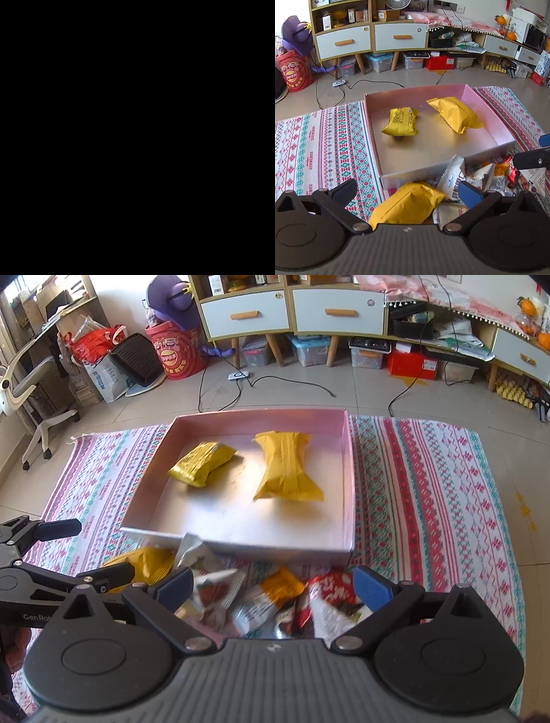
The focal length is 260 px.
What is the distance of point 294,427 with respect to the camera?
344 mm

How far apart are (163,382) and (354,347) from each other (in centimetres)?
101.9

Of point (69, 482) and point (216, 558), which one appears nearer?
point (216, 558)

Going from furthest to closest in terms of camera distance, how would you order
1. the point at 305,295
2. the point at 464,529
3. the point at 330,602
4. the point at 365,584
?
1. the point at 305,295
2. the point at 464,529
3. the point at 330,602
4. the point at 365,584

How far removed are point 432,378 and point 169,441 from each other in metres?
1.168

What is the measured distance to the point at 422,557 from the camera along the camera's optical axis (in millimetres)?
236

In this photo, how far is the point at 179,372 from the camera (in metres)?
1.151

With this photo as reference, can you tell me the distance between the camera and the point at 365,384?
0.934 meters

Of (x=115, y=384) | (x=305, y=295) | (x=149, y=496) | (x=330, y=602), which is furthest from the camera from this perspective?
(x=115, y=384)

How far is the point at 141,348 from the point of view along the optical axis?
3.648ft

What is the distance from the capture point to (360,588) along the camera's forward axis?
0.397ft

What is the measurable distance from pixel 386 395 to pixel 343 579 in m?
0.931

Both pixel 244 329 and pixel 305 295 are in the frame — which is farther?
pixel 244 329

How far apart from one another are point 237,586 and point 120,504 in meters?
0.255

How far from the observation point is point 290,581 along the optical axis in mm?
229

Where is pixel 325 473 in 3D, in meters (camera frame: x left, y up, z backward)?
(-0.065, 0.045, -0.311)

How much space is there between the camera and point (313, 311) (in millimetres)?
785

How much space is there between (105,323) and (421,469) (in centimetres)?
184.8

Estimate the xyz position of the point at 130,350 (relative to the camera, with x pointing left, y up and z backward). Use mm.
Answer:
(791, 882, -1058)

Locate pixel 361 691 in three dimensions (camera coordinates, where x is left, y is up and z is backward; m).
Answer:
(-0.018, -0.036, -0.040)

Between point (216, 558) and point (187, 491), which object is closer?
point (216, 558)

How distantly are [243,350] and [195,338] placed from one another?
293 mm

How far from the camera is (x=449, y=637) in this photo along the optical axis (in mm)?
49
